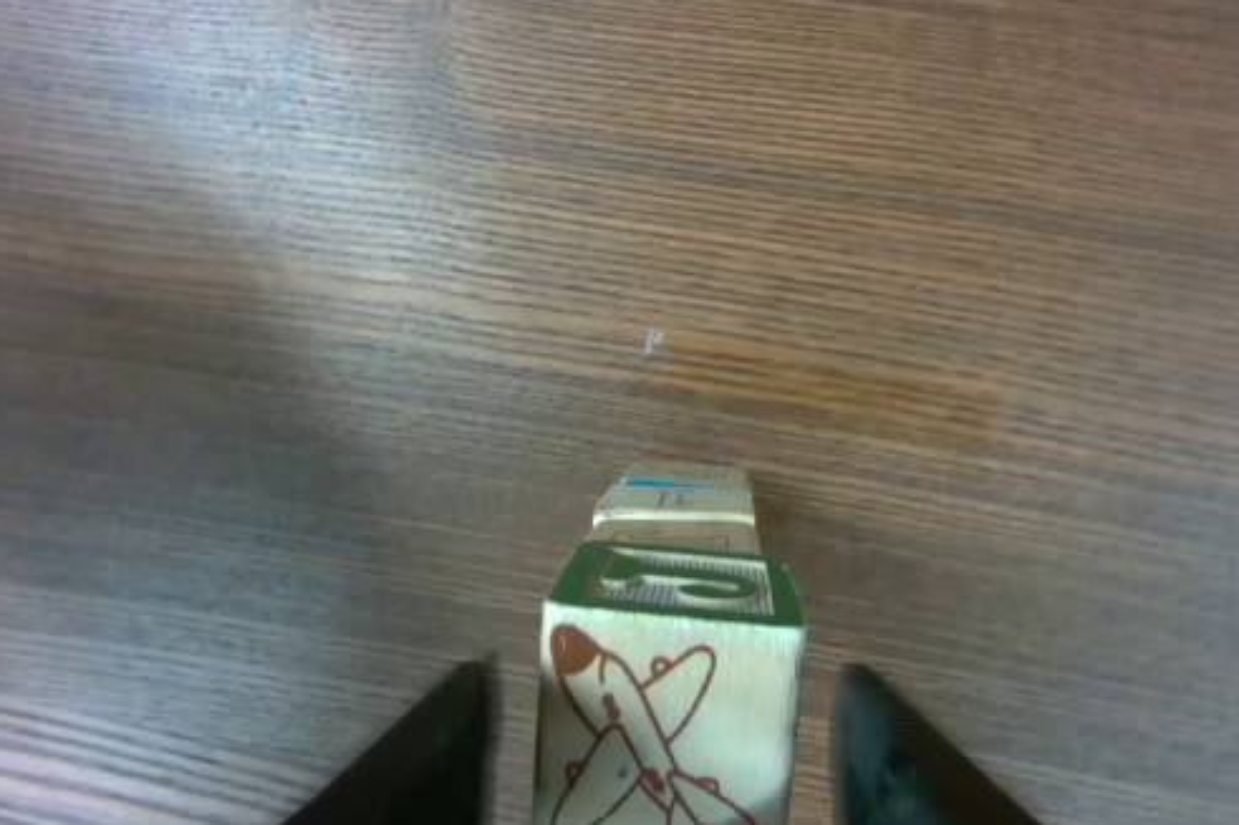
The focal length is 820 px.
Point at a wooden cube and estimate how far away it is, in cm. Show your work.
Location: (677, 634)
Endpoints: (540, 696), (795, 709)
Apparent size = √((795 - 540)² + (709 - 696)²) = 255 px
True size ≈ 2.9 cm
Depth = focal length · true size / apparent size = 820 · 2.9 / 255 = 9.3 cm
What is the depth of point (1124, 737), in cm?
20.9
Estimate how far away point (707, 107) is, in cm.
20.4
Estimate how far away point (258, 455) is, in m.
0.219
